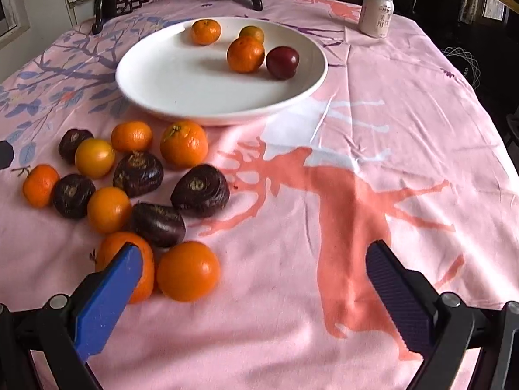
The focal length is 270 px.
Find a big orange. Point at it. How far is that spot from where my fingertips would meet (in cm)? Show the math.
Where the fingertips would meet: at (258, 241), depth ≈ 12.9 cm
Big orange: at (243, 56), depth ≈ 29.2 cm
Ahead = object depth - fingertip depth = 29.2 - 12.9 = 16.3 cm
Right of the fingertips ≈ -1.5 cm
Down from the fingertips ≈ -16.4 cm
Straight-line distance = sqrt(ahead^2 + right^2 + down^2) = sqrt(16.3^2 + (-1.5)^2 + (-16.4)^2) = 23.2 cm
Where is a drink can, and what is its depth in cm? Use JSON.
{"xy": [377, 6], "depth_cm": 40.8}
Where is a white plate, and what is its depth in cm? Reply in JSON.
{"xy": [173, 78], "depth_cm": 30.9}
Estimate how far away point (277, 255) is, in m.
0.177
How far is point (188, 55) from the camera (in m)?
0.346
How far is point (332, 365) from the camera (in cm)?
12.3
